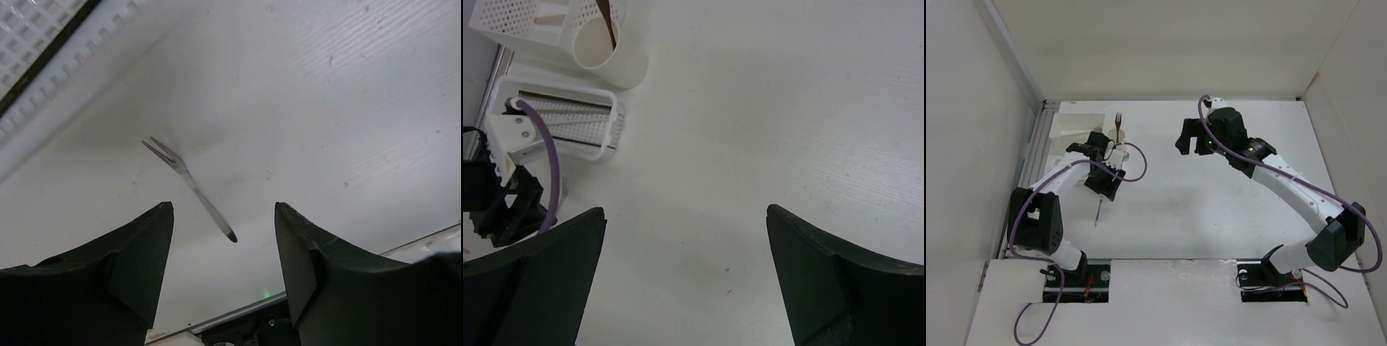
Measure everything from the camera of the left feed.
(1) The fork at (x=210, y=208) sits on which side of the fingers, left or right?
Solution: left
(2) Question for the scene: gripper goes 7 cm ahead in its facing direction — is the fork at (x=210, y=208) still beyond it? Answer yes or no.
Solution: no
